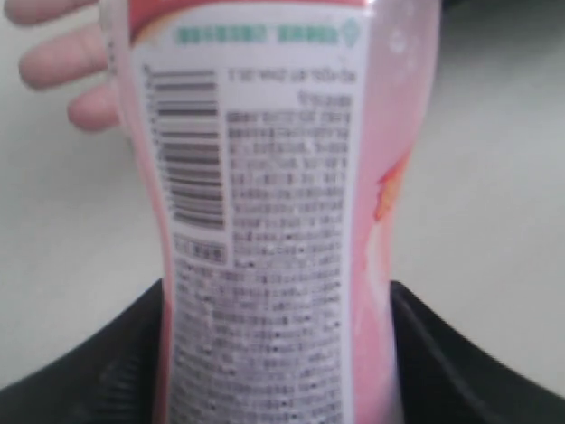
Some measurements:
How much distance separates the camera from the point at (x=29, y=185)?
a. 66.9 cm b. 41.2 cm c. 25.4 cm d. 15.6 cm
c
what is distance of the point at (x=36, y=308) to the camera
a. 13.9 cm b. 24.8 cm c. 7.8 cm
b
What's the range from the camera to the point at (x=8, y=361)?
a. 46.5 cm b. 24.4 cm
b
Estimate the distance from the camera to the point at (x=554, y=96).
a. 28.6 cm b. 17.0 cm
a
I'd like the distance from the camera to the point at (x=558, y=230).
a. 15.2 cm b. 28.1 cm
b
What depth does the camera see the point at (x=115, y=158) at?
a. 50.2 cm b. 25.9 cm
b
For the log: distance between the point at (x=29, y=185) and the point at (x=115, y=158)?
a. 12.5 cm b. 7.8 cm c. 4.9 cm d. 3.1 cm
c
